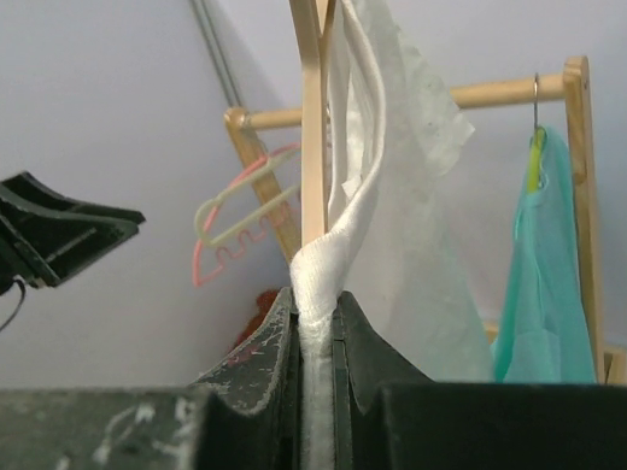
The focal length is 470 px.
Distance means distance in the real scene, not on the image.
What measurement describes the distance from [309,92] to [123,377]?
1010 mm

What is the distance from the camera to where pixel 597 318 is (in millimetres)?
621

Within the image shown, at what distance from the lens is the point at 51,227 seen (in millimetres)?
418

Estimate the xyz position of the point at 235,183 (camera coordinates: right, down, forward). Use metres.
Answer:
(-0.127, -0.084, 0.783)

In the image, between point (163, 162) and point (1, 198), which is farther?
point (163, 162)

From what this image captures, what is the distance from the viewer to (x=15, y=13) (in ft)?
2.695

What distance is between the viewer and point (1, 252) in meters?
0.413

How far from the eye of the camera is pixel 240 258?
4.080 feet

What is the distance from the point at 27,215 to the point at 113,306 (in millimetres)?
633

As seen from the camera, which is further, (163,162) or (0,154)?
(163,162)

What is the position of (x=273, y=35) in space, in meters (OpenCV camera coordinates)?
(-0.087, -0.432, 1.020)

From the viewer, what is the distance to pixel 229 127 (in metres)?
0.770

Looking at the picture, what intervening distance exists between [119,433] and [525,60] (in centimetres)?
84.7

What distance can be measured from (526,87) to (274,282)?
94.9cm

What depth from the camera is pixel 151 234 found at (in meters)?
1.043

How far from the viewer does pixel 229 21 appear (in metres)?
1.075

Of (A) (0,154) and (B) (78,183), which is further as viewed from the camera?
(B) (78,183)

